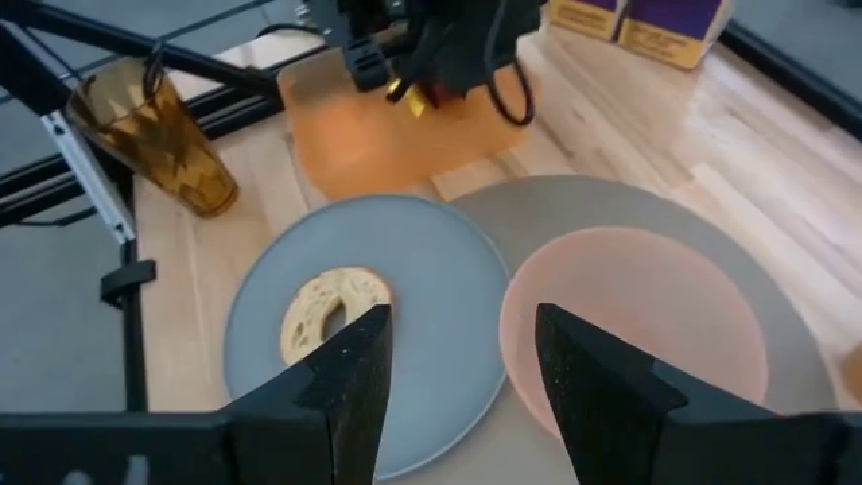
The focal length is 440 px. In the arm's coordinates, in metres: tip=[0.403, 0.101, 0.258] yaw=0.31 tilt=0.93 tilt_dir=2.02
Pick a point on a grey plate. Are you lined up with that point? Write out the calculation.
Grey plate: pixel (406, 236)
Spot straight below the gripper: (503, 451)
Gap right in the picture: about -0.080 m
Gap up in the picture: about 0.196 m
Picture right, in the arm's axes = (cos(yaw), sin(yaw)) = (cos(0.31), sin(0.31)) = (0.952, 0.305)
Picture up, in the arm's axes = (-sin(yaw), cos(yaw)) = (-0.305, 0.952)
Move = gap right * picture right + gap up * picture up = -0.080 * (0.952, 0.305) + 0.196 * (-0.305, 0.952) = (-0.136, 0.162) m
Target = tip + move = (0.403, 0.101) + (-0.136, 0.162) = (0.267, 0.263) m
Length of the move = sqrt((-0.136)^2 + 0.162^2) = 0.212 m
Lined up (within 0.02 m)? 0.212 >= 0.02, so no
